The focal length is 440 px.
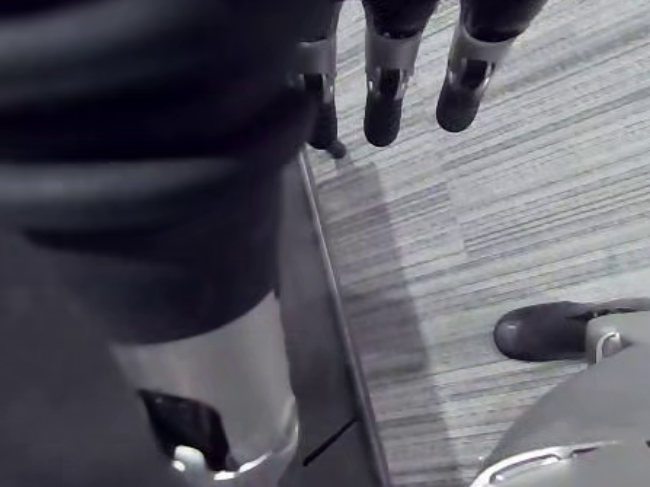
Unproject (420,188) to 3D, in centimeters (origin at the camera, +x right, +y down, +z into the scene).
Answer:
(13.5, -7.8, 61.5)

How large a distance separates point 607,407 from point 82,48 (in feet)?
0.628

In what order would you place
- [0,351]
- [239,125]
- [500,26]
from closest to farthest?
1. [239,125]
2. [500,26]
3. [0,351]

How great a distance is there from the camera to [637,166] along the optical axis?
519mm

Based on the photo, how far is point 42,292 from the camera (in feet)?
0.560

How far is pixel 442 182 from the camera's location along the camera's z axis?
1.984ft

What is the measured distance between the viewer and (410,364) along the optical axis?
0.614 m

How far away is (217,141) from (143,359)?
3.5 cm

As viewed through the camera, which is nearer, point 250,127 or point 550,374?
point 250,127

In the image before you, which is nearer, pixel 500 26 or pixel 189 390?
pixel 189 390

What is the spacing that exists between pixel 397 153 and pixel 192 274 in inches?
23.47

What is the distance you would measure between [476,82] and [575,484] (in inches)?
4.87

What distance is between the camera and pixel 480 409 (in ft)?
1.889

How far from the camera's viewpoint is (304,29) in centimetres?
5.2

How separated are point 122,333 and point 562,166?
1.956 ft

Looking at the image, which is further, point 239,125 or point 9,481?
point 9,481

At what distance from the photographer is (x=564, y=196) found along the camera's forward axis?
547 mm

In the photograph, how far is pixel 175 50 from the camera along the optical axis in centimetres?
4.4

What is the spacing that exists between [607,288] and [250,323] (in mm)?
577

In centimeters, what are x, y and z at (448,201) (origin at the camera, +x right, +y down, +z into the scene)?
(17.0, -5.8, 60.2)

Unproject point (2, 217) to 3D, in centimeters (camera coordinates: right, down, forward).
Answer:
(-3.9, -0.3, 5.4)

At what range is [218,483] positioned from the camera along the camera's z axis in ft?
0.294

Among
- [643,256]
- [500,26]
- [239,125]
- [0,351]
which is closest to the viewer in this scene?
[239,125]
